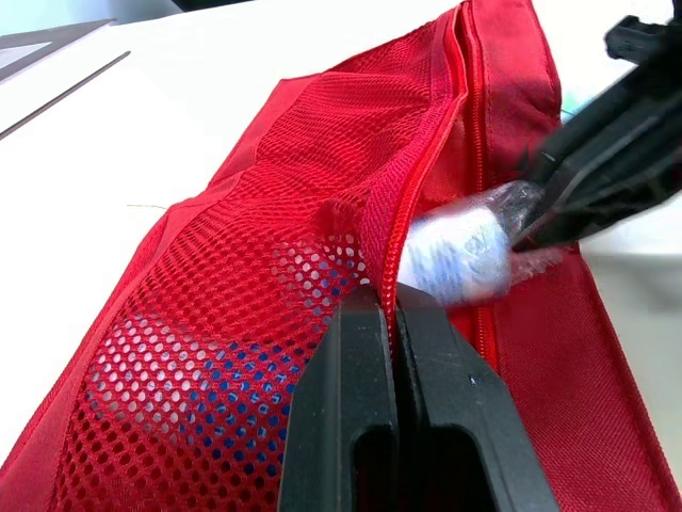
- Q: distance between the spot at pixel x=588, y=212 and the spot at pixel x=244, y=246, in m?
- 0.106 m.
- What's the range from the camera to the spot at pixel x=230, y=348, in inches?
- 4.2 in.
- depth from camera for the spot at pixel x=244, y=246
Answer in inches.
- 5.0 in.
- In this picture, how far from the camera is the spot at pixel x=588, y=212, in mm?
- 128 mm.
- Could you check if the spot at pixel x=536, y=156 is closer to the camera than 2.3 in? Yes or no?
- No.
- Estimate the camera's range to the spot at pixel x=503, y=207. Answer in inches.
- 5.4 in.
